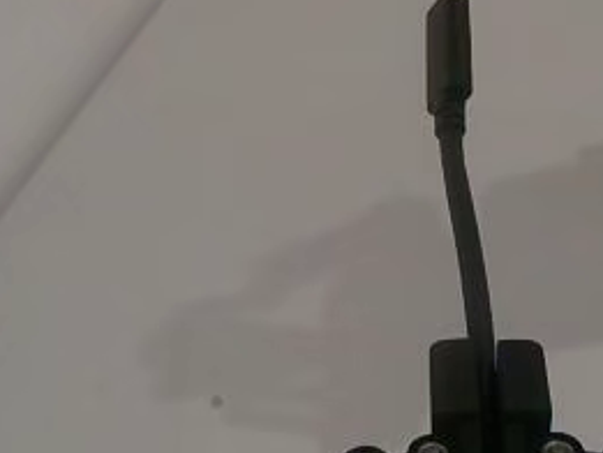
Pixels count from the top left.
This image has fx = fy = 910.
Query: Where along the depth axis is point (17, 232), counting from the camera in cm?
Result: The camera is 47.0 cm from point (17, 232).
Query: Where along the depth axis is point (350, 398), counting from the camera in cm?
Result: The camera is 33.3 cm from point (350, 398).
Query: Where along the depth axis is point (236, 273), counting from the camera in cm?
Result: The camera is 39.3 cm from point (236, 273).
Query: Where along the depth axis is point (370, 387), counting from the camera in cm?
Result: The camera is 33.1 cm from point (370, 387).
